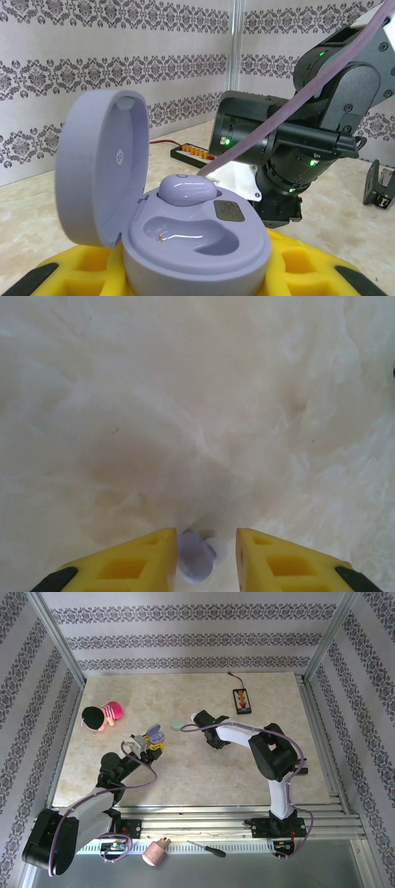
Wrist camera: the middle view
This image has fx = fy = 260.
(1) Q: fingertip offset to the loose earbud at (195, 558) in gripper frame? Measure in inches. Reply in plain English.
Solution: 0.2 inches to the left, 0.6 inches down and 0.2 inches forward from the fingertips.
